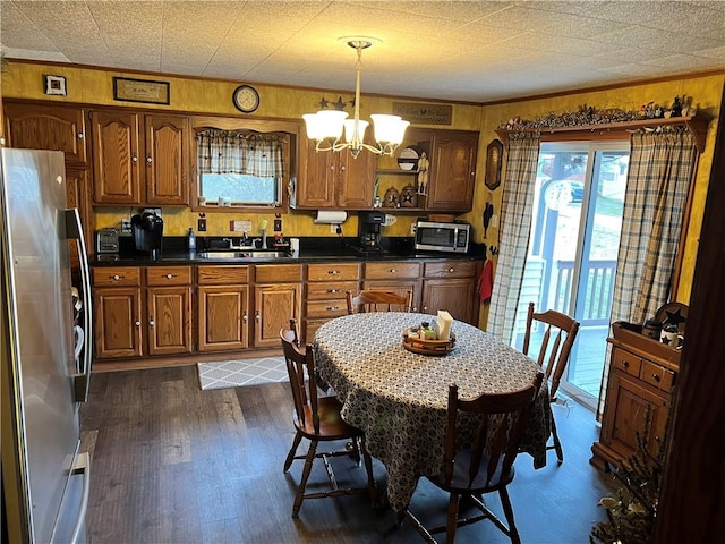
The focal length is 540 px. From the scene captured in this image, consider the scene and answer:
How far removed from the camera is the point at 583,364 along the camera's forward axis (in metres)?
4.60

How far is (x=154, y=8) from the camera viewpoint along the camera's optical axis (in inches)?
94.5

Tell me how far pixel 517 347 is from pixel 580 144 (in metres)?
1.98

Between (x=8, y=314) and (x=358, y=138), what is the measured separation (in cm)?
213

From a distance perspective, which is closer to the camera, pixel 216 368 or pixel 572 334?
pixel 572 334

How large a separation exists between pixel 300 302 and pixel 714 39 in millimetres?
3579

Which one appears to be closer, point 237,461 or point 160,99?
point 237,461

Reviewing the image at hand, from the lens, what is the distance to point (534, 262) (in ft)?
16.5

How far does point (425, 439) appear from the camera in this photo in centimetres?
237

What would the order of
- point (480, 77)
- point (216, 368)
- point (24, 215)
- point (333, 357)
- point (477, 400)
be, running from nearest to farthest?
point (24, 215)
point (477, 400)
point (333, 357)
point (480, 77)
point (216, 368)

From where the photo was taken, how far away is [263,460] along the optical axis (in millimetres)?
3281

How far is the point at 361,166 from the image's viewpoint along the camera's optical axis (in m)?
5.22

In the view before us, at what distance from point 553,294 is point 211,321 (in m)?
3.09

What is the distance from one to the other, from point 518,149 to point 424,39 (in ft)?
7.59

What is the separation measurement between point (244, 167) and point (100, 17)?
259 cm

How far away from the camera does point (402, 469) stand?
2.35 m

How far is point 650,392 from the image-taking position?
3.05m

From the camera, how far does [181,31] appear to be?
9.25ft

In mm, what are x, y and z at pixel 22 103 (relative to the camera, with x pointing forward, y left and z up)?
(4164, 2646, 1308)

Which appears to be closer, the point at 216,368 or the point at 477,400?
the point at 477,400

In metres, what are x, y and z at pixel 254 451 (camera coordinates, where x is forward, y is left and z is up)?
(3.38, 0.68, -1.13)

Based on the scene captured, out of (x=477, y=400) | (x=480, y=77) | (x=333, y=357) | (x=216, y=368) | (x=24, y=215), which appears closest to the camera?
(x=24, y=215)

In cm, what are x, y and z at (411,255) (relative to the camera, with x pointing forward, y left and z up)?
(541, -50, 17)
